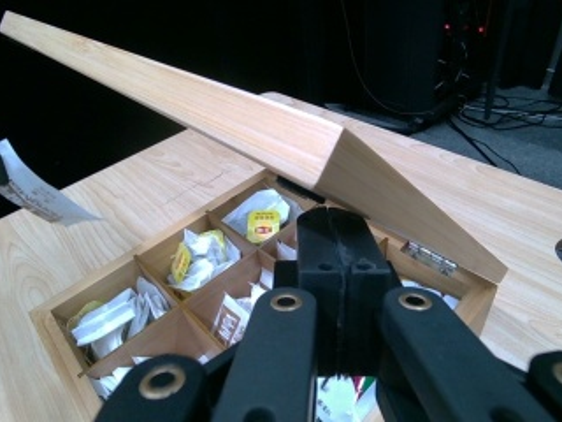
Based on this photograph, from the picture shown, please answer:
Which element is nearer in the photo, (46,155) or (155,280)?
(155,280)

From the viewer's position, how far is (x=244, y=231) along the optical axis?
334 mm

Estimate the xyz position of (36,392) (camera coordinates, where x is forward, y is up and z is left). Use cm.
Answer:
(31.3, -14.6, 19.6)

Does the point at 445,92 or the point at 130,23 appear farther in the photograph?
the point at 445,92

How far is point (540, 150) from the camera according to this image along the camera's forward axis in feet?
5.218

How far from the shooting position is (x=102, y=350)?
26.2cm

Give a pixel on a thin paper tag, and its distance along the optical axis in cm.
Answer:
(34, 189), 22.5 cm

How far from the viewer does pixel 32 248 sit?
1.488 feet

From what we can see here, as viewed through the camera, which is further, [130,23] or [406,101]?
[406,101]

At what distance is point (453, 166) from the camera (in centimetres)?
46.4

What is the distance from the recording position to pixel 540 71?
79.55 inches

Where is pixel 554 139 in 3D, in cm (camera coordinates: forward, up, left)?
(163.4, 31.6, -121.4)

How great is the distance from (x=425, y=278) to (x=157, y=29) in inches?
44.22

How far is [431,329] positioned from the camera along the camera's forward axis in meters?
0.061

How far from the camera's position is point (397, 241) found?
0.278 m

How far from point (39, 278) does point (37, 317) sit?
165 millimetres

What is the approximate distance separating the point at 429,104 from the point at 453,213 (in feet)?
4.936

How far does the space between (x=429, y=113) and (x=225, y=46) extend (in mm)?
994
